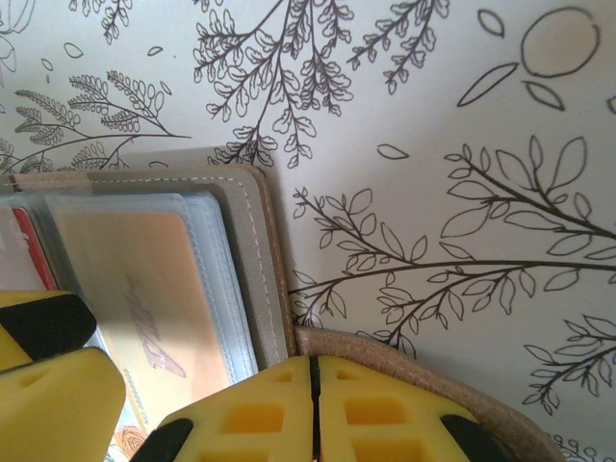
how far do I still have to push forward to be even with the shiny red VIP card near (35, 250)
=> 1.5 in
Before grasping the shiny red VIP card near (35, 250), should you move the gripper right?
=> no
